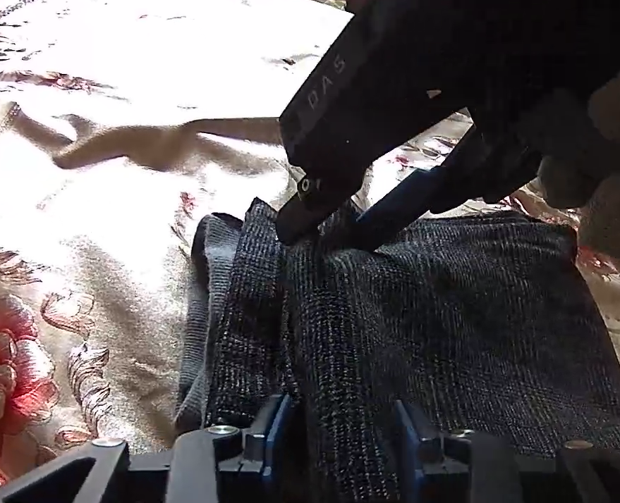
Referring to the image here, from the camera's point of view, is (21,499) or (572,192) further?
(572,192)

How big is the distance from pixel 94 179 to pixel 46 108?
9.4 cm

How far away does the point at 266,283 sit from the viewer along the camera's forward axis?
185 mm

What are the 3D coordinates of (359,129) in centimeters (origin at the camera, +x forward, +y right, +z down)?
(15.7, 1.5, -3.7)

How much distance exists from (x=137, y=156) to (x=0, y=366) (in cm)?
18.0

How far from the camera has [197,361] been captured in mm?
206

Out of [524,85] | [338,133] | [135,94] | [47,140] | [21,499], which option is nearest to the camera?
[21,499]

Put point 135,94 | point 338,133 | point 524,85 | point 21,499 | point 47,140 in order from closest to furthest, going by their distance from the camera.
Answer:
point 21,499 → point 524,85 → point 338,133 → point 47,140 → point 135,94

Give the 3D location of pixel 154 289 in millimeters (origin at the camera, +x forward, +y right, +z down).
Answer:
(233, -71, 17)

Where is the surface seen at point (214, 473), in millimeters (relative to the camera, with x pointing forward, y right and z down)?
(83, -17, 38)

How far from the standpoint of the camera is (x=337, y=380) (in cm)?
15.6

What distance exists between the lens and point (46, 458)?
0.154 meters

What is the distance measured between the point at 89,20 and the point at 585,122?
60.4 centimetres

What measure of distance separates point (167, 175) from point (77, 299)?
0.123 metres

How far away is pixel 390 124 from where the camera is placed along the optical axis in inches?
6.10

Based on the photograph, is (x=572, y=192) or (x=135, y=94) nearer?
(x=572, y=192)

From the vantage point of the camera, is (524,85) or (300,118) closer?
(524,85)

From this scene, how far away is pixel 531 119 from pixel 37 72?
0.397 m

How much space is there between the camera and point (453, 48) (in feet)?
0.413

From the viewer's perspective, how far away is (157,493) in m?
0.091

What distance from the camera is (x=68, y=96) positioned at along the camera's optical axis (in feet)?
1.163

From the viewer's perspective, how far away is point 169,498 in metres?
0.075

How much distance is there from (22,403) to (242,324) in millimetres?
88
